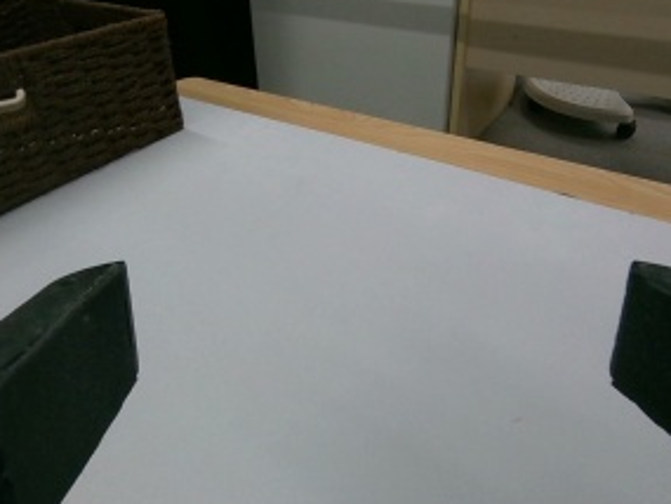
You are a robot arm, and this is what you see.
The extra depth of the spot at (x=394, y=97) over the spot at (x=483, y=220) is 1.202 m.
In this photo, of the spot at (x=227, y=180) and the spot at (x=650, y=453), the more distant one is the spot at (x=227, y=180).
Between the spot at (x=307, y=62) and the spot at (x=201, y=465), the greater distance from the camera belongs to the spot at (x=307, y=62).
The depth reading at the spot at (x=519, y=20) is 1.314 m.
